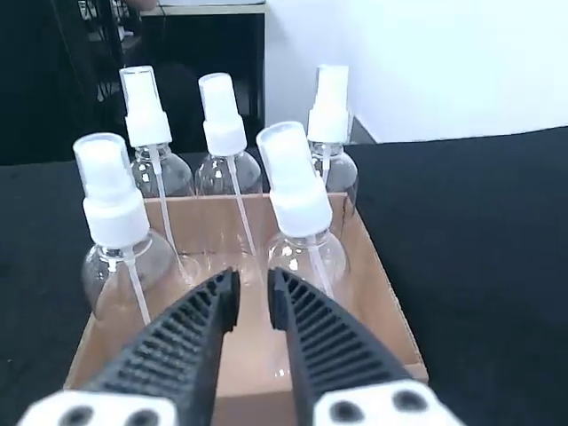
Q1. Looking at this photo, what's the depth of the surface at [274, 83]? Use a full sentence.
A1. Relative to the camera, the surface at [274, 83] sits at a depth of 159.8 centimeters.

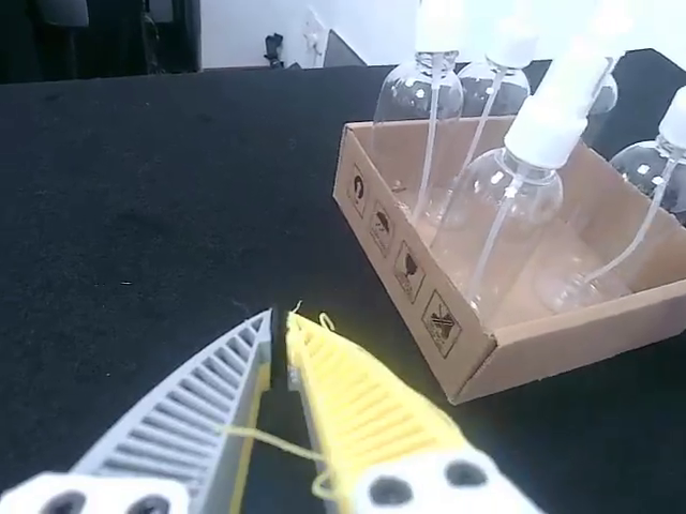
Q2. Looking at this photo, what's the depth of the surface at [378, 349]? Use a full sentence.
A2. Relative to the camera, the surface at [378, 349] sits at a depth of 23.6 centimeters.

